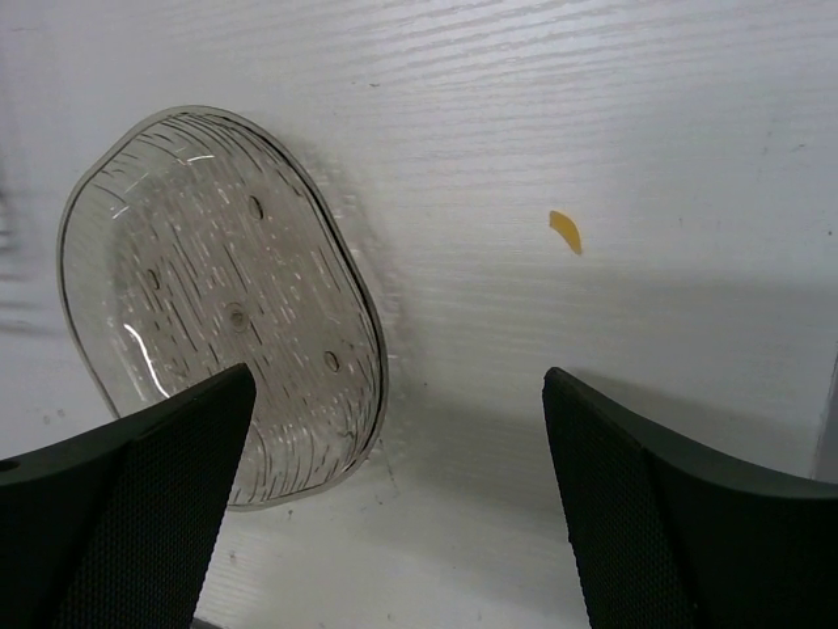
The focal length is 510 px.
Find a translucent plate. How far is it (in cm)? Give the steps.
Position in the image: (204, 261)
Edge pixels: (130, 132), (309, 490)
Size in pixels = √((309 - 130)² + (490 - 132)²) = 400 px
Actual size ≈ 15.2 cm
Depth = focal length · actual size / size in pixels = 510 · 15.2 / 400 = 19.4 cm
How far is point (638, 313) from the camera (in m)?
0.149
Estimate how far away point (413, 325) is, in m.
0.178
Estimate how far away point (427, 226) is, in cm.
16.7
